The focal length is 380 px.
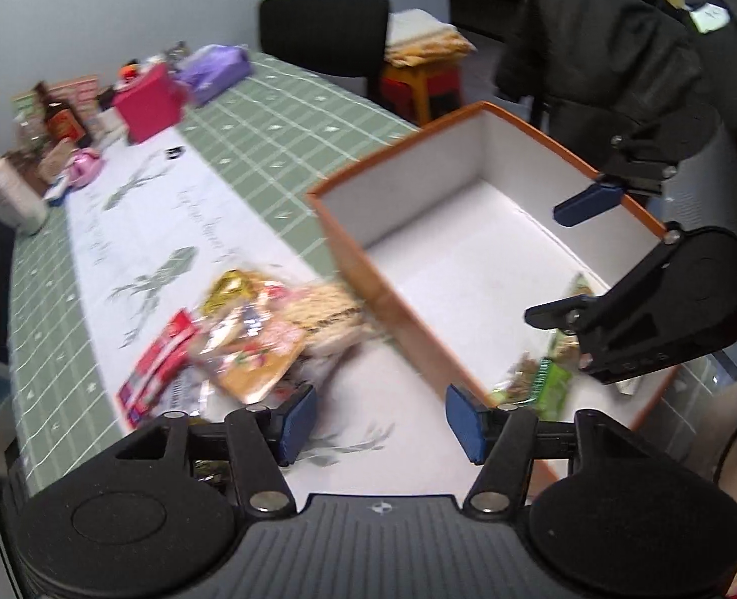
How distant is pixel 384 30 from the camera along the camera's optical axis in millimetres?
563

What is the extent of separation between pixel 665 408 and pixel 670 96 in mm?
540

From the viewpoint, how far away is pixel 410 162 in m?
0.345

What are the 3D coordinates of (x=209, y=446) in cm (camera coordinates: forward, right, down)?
(9.0, -4.3, 3.9)

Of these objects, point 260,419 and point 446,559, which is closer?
point 446,559

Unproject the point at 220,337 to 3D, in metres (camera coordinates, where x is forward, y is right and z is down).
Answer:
(0.272, -0.114, 0.029)

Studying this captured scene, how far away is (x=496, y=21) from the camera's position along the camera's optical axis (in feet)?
6.889

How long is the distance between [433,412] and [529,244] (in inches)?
8.09

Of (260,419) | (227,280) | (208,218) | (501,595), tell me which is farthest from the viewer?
(208,218)

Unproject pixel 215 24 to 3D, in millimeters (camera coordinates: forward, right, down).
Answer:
(766, -429, -757)

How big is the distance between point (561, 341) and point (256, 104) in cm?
63.3

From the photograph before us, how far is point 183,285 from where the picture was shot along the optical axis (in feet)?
1.399

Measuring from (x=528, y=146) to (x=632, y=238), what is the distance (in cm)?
13.5

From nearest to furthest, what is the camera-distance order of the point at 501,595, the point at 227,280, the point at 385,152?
the point at 501,595, the point at 385,152, the point at 227,280

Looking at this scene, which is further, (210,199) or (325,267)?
(210,199)

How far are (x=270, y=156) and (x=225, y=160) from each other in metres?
0.085

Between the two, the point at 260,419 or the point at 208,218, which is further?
the point at 208,218

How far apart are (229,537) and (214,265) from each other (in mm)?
428

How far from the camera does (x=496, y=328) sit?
0.339m

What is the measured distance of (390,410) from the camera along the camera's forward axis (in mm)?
319

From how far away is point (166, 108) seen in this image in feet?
2.003

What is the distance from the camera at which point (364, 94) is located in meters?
0.734

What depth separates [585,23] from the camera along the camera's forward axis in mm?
460
